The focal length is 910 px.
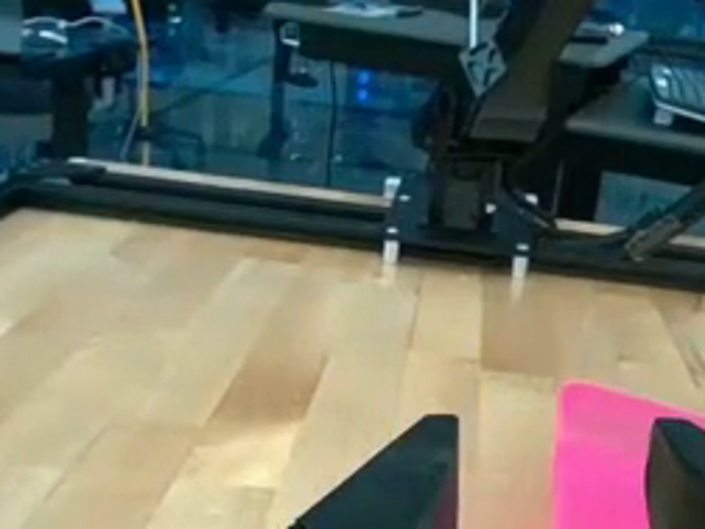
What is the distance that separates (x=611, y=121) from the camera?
109.4cm

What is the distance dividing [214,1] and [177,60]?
22.9 centimetres

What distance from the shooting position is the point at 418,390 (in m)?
0.54

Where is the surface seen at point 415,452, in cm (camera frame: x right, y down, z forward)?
(0.7, 1.9, 9.2)

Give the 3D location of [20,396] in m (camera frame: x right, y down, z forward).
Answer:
(-0.170, 0.069, 0.495)

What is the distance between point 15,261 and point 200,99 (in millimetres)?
2546

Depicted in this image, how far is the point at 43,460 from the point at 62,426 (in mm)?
31

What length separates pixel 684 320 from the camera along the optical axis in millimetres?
680

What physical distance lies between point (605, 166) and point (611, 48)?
0.699ft

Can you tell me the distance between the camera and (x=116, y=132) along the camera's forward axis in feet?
7.74

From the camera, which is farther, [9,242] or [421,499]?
[9,242]

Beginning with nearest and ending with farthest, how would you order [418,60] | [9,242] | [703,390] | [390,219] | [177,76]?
[703,390], [9,242], [390,219], [418,60], [177,76]

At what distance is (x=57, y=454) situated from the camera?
0.44 m

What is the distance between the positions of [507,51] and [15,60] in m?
1.55

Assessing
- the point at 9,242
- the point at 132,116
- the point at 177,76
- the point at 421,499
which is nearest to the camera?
the point at 421,499

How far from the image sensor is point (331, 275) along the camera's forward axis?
0.71 m

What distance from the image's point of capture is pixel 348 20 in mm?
1193

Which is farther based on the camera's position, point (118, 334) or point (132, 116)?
point (132, 116)

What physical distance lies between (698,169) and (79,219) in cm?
68.0

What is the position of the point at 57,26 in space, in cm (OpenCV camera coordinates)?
(-64.9, -53.0, 215.2)

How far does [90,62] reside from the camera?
6.963 feet

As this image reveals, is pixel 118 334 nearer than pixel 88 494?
No

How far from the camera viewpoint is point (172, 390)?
51.4 centimetres
